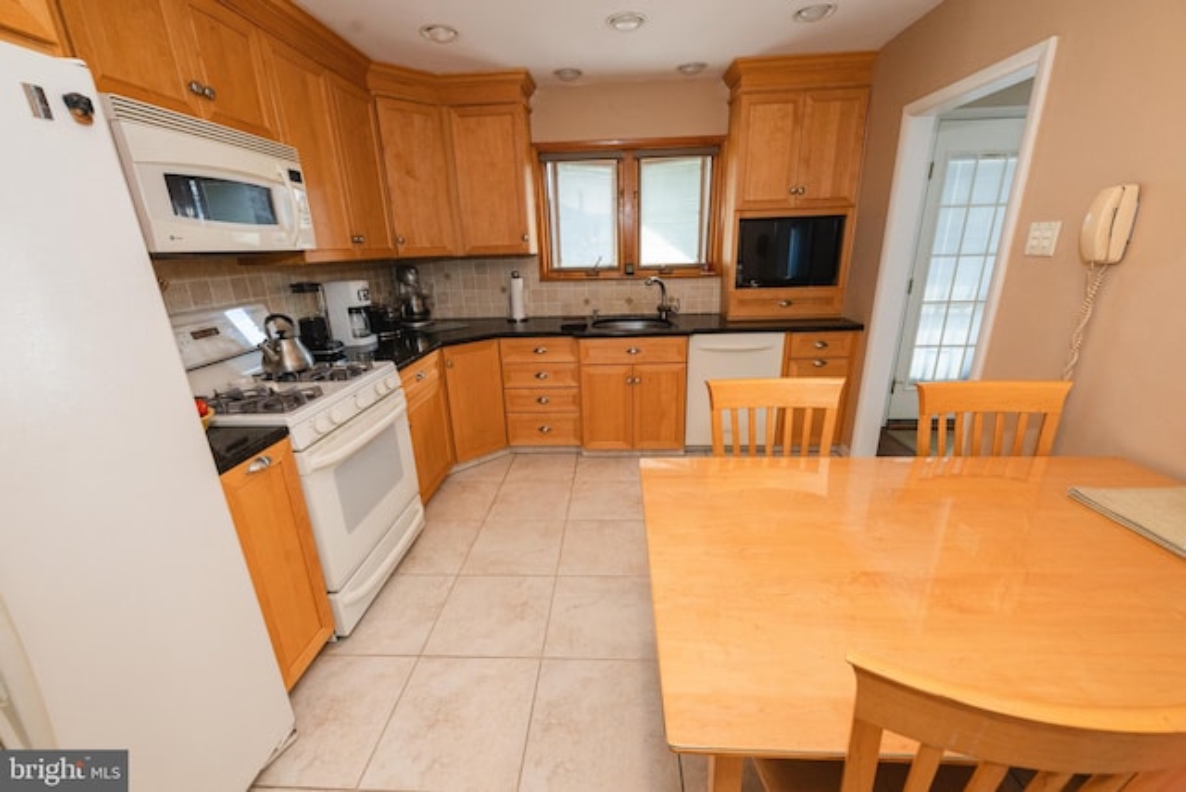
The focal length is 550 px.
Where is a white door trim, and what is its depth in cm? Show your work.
Pixel: (914, 208)
Edges: (851, 453), (1051, 38)
Size in the image = sqrt((1051 - 851)**2 + (453 - 38)**2) = 461 px
Physical size ~ 193.7 cm
Distance = focal length * physical size / size in the image = 550 * 193.7 / 461 = 231.1 cm
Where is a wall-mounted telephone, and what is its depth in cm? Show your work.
Pixel: (1109, 225)
Edges: (1092, 262), (1127, 184)
Size in the image = sqrt((1127 - 1092)**2 + (262 - 184)**2) = 85 px
Physical size ~ 22.2 cm
Distance = focal length * physical size / size in the image = 550 * 22.2 / 85 = 143.6 cm
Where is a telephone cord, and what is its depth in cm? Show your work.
Pixel: (1085, 316)
Edges: (1066, 379), (1097, 264)
Size in the image = sqrt((1097 - 1066)**2 + (379 - 264)**2) = 119 px
Physical size ~ 32.4 cm
Distance = focal length * physical size / size in the image = 550 * 32.4 / 119 = 149.7 cm
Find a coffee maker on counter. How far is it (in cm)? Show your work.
Pixel: (317, 325)
Edges: (302, 282), (328, 362)
Size in the image = sqrt((328 - 302)**2 + (362 - 282)**2) = 84 px
Physical size ~ 34.3 cm
Distance = focal length * physical size / size in the image = 550 * 34.3 / 84 = 224.6 cm
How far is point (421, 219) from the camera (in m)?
2.631
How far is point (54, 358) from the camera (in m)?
1.010
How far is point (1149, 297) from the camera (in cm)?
139.0
